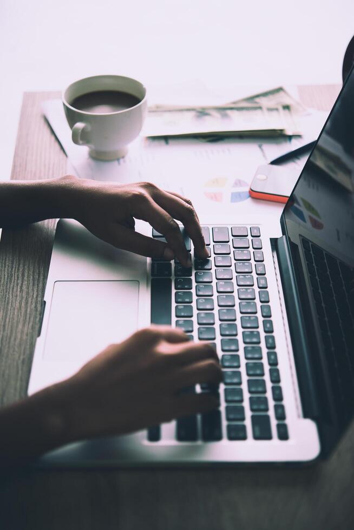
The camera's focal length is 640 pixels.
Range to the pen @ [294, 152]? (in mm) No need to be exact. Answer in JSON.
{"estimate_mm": 799}
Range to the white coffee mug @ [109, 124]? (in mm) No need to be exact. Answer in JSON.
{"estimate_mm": 739}
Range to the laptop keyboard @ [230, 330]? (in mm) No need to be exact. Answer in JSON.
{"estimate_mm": 620}
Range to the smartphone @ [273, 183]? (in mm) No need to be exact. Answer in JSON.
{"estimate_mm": 759}
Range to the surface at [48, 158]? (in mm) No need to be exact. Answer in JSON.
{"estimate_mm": 794}
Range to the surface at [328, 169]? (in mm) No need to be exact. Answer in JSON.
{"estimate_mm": 625}
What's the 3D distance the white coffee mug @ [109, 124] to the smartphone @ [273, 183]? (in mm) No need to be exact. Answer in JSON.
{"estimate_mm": 203}
